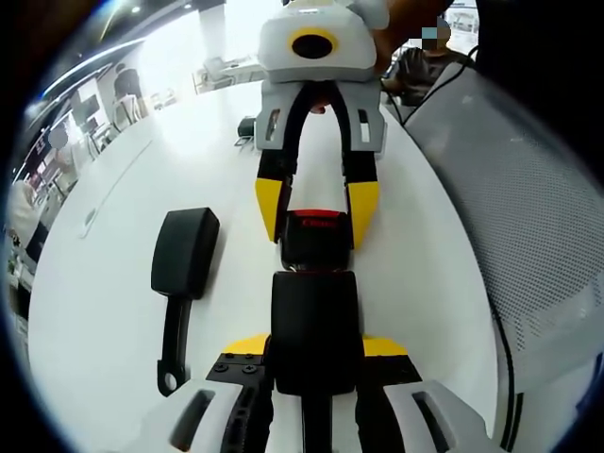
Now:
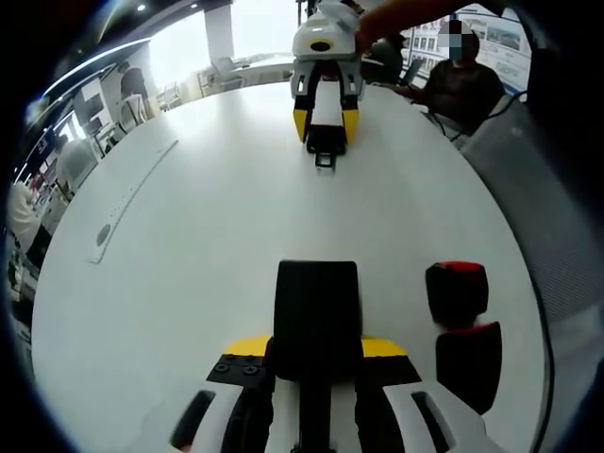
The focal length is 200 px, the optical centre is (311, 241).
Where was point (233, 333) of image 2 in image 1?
[148, 260]
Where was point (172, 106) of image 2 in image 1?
[166, 104]
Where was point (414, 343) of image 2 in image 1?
[271, 277]
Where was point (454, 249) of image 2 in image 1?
hidden
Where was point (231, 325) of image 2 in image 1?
[148, 255]
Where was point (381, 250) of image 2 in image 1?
hidden
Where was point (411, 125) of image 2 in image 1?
hidden
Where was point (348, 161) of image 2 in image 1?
hidden
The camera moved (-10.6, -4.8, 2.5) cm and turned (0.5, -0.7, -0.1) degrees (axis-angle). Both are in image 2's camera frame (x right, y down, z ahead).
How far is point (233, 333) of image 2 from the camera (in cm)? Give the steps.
Same point in image 1: (148, 260)
Lens distortion: too large to triangulate
Depth by eye ≈ 13.0 cm
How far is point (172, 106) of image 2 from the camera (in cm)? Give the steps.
Same point in image 1: (166, 104)
Lens distortion: too large to triangulate
Depth by eye ≈ 238.5 cm
